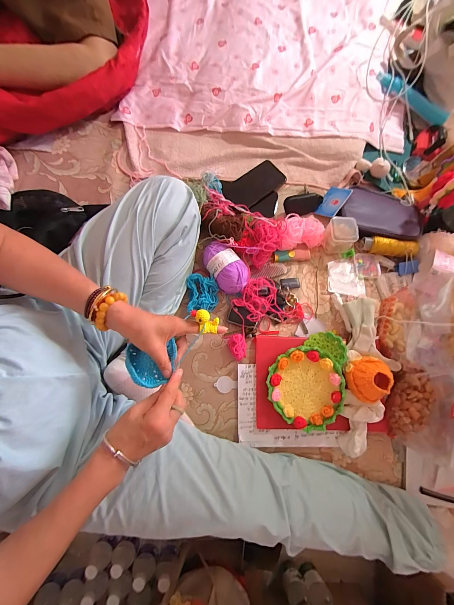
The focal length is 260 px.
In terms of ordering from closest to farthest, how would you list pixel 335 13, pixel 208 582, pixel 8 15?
pixel 8 15 < pixel 208 582 < pixel 335 13

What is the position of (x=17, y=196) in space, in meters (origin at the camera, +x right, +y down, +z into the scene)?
(-0.444, -0.225, 0.555)

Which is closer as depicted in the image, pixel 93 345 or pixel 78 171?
pixel 93 345

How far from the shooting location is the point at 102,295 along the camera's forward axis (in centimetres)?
36.1

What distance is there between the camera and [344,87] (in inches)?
26.55

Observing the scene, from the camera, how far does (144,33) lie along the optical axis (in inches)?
24.66

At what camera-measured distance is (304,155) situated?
0.65 meters

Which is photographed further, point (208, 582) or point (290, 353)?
point (208, 582)

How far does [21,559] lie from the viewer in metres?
0.28

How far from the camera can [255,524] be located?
1.270ft

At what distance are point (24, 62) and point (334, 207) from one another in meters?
0.75

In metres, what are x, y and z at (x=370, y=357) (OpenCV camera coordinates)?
(0.268, 0.102, 0.489)

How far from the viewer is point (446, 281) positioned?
54.5 cm

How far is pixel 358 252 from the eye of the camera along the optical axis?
0.59 m

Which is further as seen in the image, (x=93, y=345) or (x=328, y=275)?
(x=328, y=275)

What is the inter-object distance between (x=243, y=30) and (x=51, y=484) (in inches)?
43.93

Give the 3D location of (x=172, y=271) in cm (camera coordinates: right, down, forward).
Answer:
(-10.1, -5.8, 48.4)

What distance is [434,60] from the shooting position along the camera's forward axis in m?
0.63

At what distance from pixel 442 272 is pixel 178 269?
1.772 feet

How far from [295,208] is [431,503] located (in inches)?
25.51

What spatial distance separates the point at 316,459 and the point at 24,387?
0.51 m

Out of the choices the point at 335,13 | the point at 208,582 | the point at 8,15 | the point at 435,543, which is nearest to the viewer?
the point at 435,543

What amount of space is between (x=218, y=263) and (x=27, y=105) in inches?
20.13
